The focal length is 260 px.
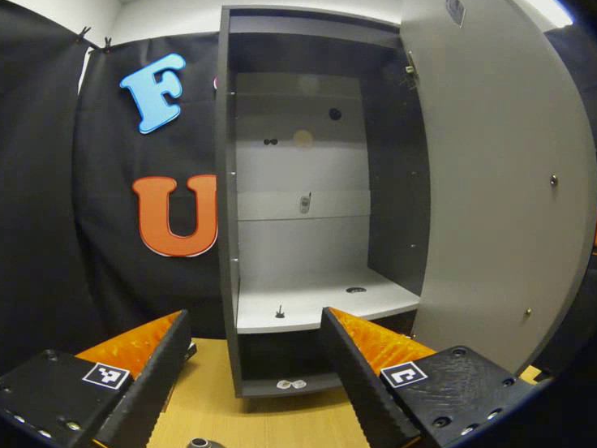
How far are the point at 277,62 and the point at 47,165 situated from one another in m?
0.748

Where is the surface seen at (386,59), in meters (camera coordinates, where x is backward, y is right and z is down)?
(-0.426, 0.205, -0.385)

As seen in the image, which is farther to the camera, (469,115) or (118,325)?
(118,325)

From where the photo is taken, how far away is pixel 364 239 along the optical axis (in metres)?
0.660

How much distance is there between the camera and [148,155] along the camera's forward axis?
0.699m

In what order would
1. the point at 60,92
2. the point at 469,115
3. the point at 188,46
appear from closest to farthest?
the point at 469,115, the point at 60,92, the point at 188,46

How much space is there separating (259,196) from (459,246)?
0.433m

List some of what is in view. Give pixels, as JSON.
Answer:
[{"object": "counter", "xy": [271, 432]}]

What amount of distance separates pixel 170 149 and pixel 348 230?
598mm

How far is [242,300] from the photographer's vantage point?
467 mm

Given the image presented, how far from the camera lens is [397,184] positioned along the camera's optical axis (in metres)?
0.514

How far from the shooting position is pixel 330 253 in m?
0.649

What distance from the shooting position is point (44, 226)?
0.488 metres

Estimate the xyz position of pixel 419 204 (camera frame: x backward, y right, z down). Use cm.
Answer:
(-44.2, 22.5, -3.5)

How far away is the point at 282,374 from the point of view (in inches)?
17.94

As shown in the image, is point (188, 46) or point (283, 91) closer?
point (283, 91)

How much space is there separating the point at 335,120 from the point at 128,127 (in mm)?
670

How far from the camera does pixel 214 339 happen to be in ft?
2.420
